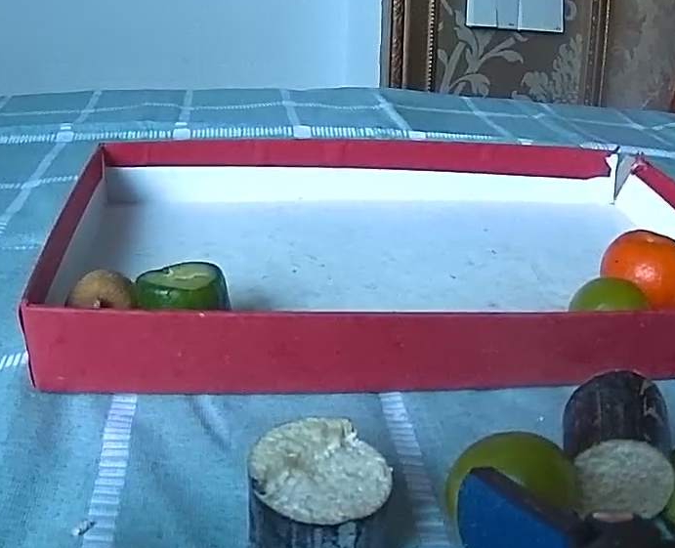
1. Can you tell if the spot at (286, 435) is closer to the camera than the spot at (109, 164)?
Yes.
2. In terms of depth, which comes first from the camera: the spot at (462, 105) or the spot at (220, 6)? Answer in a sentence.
In the depth comparison of the spot at (462, 105) and the spot at (220, 6), the closer one is the spot at (462, 105).
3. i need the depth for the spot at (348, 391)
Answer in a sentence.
The camera sees the spot at (348, 391) at a depth of 244 millimeters.
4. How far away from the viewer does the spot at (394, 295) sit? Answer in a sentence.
The photo places the spot at (394, 295) at a depth of 309 millimeters.
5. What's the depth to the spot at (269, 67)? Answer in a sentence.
The estimated depth of the spot at (269, 67) from the camera is 927 millimeters.
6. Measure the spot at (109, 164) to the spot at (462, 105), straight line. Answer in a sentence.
A string stretched from the spot at (109, 164) to the spot at (462, 105) would measure 404 millimeters.
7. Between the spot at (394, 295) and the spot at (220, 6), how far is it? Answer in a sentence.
distance from the spot at (220, 6) to the spot at (394, 295) is roughly 679 millimeters
